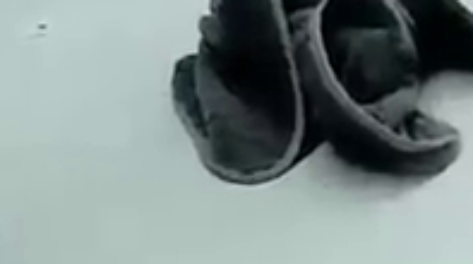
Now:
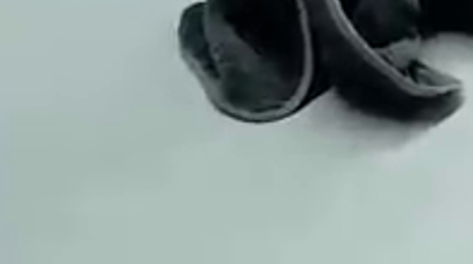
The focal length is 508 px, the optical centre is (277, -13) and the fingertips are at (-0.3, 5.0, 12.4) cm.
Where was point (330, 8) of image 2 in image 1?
[318, 65]
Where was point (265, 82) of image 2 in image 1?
[256, 141]
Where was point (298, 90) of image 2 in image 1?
[290, 148]
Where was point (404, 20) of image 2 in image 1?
[399, 68]
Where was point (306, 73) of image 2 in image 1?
[297, 129]
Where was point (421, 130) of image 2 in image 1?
[416, 184]
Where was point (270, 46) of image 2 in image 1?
[261, 102]
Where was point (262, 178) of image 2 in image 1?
[254, 237]
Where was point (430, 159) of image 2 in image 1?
[427, 212]
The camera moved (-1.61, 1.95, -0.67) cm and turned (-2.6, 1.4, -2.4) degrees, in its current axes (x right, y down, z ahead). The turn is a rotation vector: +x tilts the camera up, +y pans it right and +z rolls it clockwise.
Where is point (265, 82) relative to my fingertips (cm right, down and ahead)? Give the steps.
Match in image 1: (256, 141)
Lens distortion: too large to triangulate
Estimated depth ≈ 32.1 cm
Right of the camera = (x − centre x) × depth / focal length = (265 − 277) × 32.1 / 508 = -0.8 cm
Down from the camera = (y − centre y) × depth / focal length = (82 − (-13)) × 32.1 / 508 = 6.0 cm
From the fingertips = (right, down, depth) − fingertips = (-0.8, 6.0, 32.1) − (-0.3, 5.0, 12.4) = (-0.5, 1.0, 19.7) cm
Between the fingers? no
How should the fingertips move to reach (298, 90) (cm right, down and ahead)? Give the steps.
Match in image 1: (290, 148)
Lens distortion: too large to triangulate
Estimated depth ≈ 31.2 cm
Right of the camera = (x − centre x) × depth / focal length = (298 − 277) × 31.2 / 508 = 1.3 cm
Down from the camera = (y − centre y) × depth / focal length = (90 − (-13)) × 31.2 / 508 = 6.3 cm
From the fingertips = (right, down, depth) − fingertips = (1.3, 6.3, 31.2) − (-0.3, 5.0, 12.4) = (1.6, 1.3, 18.8) cm
Between the fingers? no
